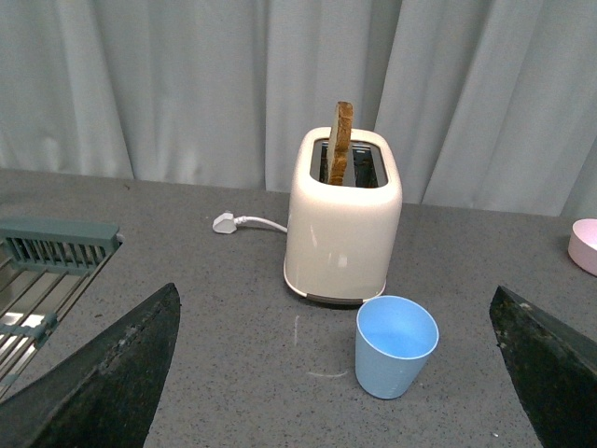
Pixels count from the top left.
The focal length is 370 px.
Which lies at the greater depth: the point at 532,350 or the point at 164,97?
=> The point at 164,97, by depth.
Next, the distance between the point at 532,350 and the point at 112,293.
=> That's roughly 50.6 centimetres.
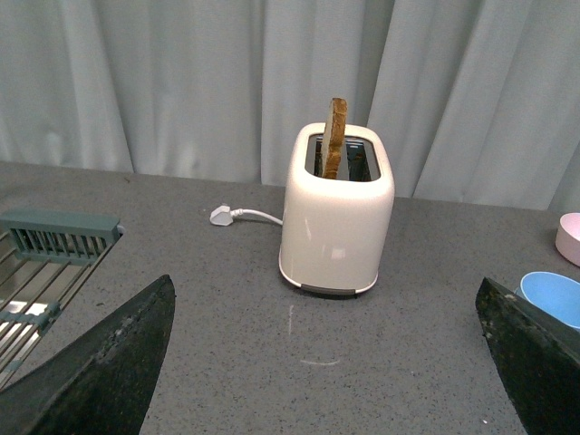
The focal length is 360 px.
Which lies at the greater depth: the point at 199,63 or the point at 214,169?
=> The point at 214,169, by depth.
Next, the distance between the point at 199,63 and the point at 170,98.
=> That's roughly 9.5 centimetres.
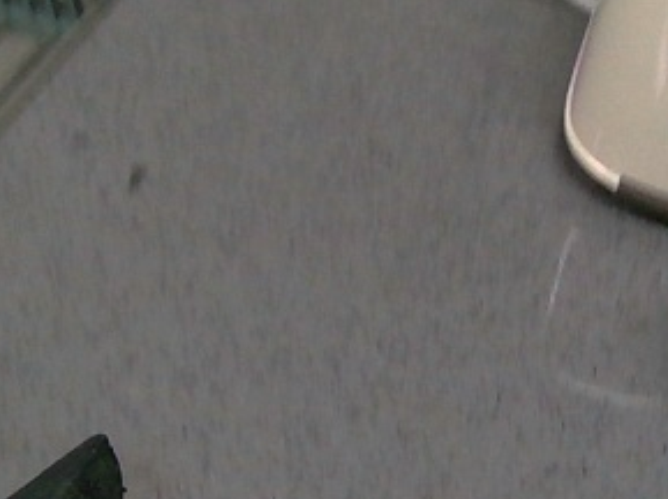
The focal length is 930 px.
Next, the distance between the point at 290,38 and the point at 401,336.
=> That's roughly 20.8 centimetres.
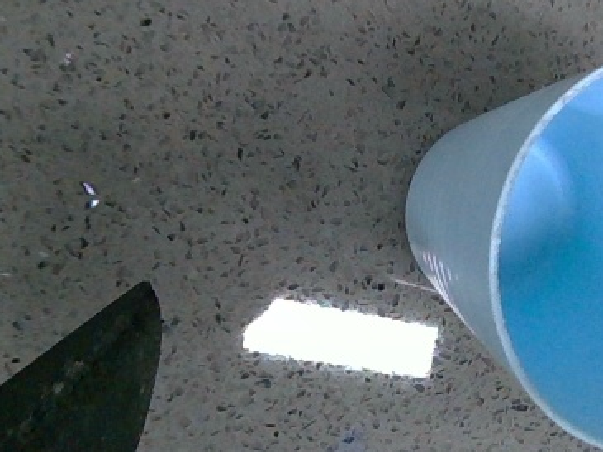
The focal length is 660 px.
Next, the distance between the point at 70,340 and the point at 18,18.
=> That's roughly 11.3 centimetres.
